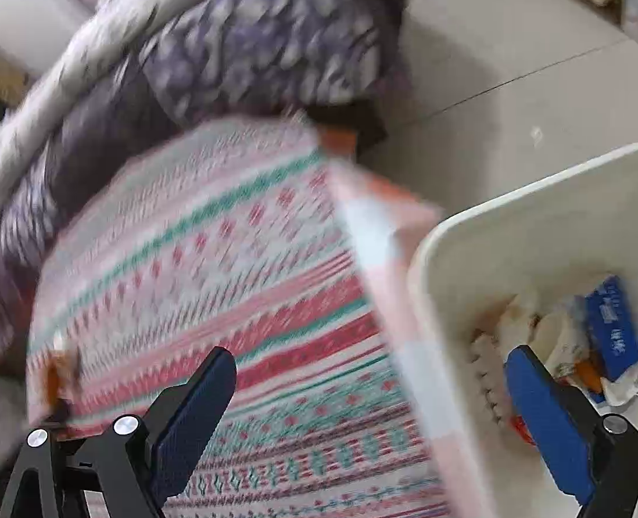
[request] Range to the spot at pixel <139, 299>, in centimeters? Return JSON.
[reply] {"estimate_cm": 31.4}
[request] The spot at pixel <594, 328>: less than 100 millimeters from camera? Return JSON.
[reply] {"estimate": false}
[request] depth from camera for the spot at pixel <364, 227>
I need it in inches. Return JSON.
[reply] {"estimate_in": 9.4}
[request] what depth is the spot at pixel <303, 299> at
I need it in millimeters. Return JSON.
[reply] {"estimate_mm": 238}
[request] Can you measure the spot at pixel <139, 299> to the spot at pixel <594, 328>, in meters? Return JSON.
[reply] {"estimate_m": 0.457}
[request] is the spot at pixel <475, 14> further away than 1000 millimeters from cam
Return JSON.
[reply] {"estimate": false}
